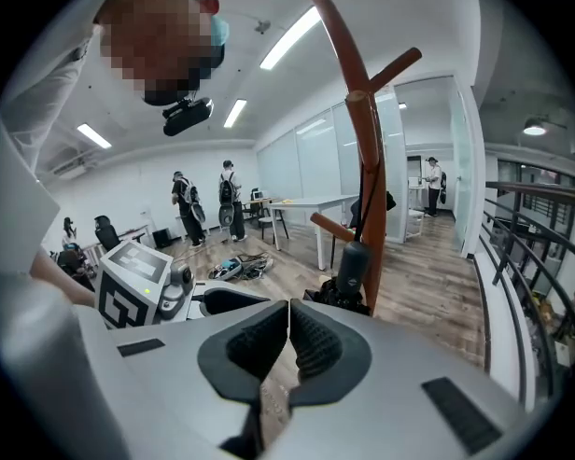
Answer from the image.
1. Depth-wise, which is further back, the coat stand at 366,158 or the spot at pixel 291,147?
spot at pixel 291,147
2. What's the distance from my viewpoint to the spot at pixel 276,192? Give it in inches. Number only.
164.1
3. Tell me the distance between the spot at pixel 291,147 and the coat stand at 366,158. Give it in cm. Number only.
361.6
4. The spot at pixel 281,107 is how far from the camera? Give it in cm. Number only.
300.2
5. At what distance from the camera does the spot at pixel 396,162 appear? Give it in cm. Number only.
160.2
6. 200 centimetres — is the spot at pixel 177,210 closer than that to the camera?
Nope.
